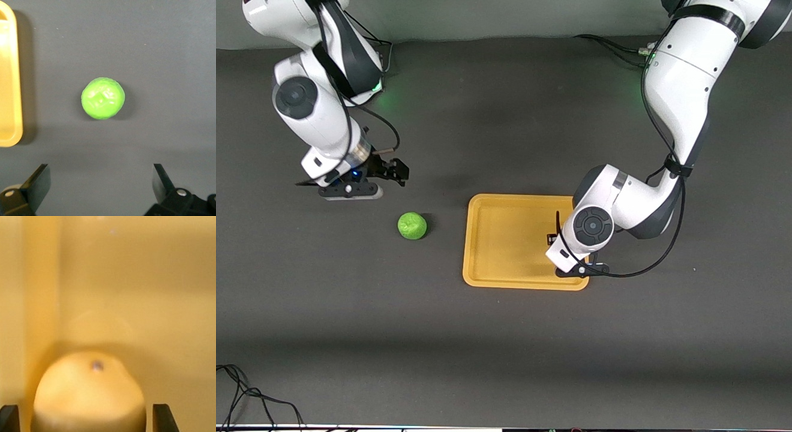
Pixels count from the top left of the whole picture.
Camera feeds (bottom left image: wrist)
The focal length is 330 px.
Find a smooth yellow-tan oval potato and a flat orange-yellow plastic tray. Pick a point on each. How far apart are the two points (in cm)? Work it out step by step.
Smooth yellow-tan oval potato: at (89, 403), depth ≈ 14.0 cm
Flat orange-yellow plastic tray: at (189, 229), depth ≈ 15.6 cm
Difference in the image plane ≈ 9.1 cm
Depth difference = 15.6 - 14.0 = 1.6 cm
Total distance = √(difference in the image plane² + depth difference²) = √(9.1² + 1.6²) = 9.2 cm
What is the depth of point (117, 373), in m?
0.146
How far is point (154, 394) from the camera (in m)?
0.187
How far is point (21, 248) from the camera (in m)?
0.137
